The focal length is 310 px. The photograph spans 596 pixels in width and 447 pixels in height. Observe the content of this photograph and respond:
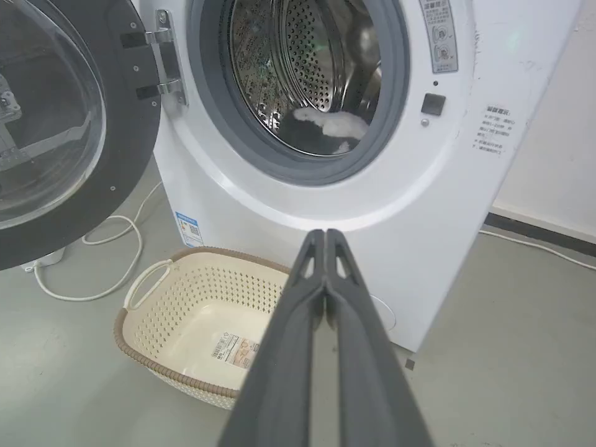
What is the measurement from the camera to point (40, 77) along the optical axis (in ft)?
1.18

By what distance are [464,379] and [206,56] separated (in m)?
0.73

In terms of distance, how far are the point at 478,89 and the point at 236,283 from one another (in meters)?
0.55

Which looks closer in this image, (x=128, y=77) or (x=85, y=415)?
(x=128, y=77)

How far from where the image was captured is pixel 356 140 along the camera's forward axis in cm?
58.1

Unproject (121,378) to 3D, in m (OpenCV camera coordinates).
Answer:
(-0.330, 0.289, 0.577)

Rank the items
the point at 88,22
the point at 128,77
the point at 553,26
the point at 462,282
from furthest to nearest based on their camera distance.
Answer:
the point at 462,282
the point at 128,77
the point at 88,22
the point at 553,26

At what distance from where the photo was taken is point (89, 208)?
18.42 inches

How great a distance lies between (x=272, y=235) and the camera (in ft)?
1.93

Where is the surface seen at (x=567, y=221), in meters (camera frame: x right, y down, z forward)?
(0.746, -0.004, 0.782)

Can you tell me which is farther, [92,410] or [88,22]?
[92,410]

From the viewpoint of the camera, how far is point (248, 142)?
530mm

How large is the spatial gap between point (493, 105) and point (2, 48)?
0.52 m

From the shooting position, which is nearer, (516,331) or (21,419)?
(21,419)

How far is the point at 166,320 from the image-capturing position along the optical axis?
1.986 feet

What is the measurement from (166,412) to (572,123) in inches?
41.51

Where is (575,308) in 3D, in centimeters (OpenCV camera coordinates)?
(66.2, 20.3, 66.9)

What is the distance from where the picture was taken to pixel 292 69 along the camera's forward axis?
68.9 cm

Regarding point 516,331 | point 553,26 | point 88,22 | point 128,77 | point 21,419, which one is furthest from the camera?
point 516,331

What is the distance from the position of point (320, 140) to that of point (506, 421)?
2.012 feet

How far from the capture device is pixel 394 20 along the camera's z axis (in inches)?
12.06

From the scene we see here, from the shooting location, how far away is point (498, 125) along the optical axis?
0.29m

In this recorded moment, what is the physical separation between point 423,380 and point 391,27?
0.58 m
